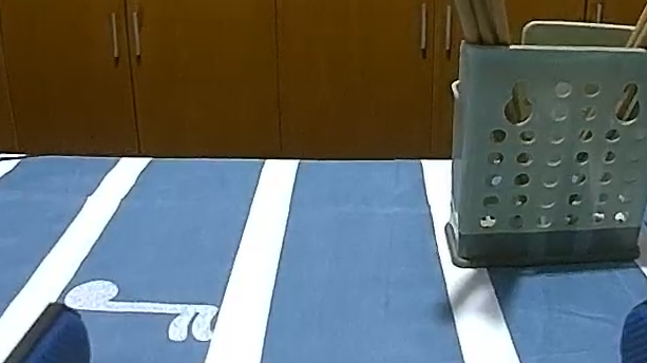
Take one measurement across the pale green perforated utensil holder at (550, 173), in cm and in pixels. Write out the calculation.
Actual size ≈ 15.8 cm
Edges: (557, 261), (568, 22)
Size in pixels = sqrt((568 - 557)^2 + (261 - 22)^2) = 239 px
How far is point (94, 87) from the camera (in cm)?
160.9
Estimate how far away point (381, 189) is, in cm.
50.9
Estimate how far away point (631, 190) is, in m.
0.391
